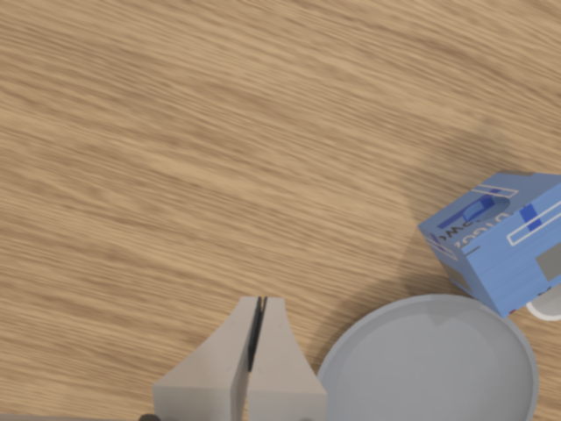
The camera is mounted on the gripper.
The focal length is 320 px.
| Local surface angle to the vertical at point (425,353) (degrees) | 90 |
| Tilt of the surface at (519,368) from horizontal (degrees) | 35 |
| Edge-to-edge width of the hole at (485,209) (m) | 0.028 |
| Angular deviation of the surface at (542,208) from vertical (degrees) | 90 |
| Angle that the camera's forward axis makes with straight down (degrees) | 11 |
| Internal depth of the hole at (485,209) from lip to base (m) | 0.006 |
